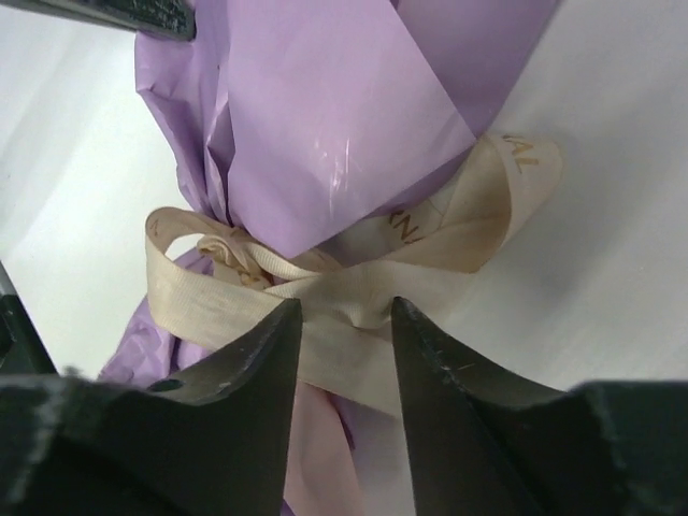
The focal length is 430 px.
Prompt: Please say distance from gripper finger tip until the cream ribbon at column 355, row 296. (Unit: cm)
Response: 0.8 cm

